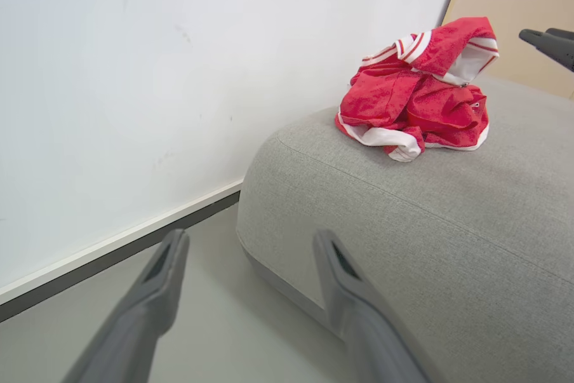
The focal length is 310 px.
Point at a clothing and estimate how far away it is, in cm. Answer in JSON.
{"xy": [414, 93], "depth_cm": 40.8}
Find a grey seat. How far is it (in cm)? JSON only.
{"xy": [440, 239], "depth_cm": 35.2}
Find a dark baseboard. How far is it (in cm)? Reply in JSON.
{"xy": [28, 296], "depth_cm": 55.2}
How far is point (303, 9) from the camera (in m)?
0.714
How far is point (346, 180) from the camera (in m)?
0.418
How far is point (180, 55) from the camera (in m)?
0.552
